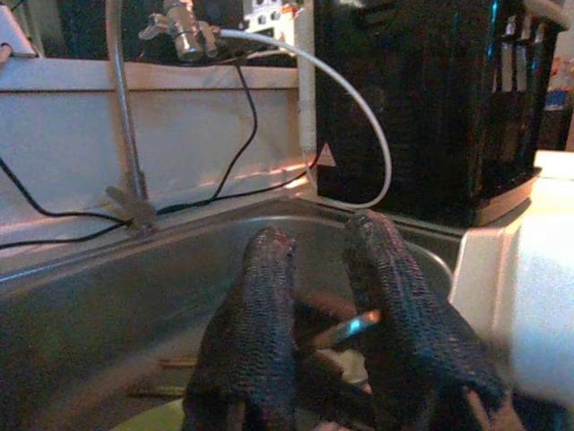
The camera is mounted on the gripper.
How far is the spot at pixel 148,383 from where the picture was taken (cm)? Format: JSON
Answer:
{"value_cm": 48.8}
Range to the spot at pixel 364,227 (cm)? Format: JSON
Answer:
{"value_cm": 8.9}
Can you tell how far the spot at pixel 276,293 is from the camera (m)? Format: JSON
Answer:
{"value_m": 0.070}
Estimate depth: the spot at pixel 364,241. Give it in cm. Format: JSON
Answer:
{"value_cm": 8.5}
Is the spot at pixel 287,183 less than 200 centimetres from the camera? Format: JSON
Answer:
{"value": true}
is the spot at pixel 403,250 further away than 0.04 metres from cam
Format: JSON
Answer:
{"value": true}
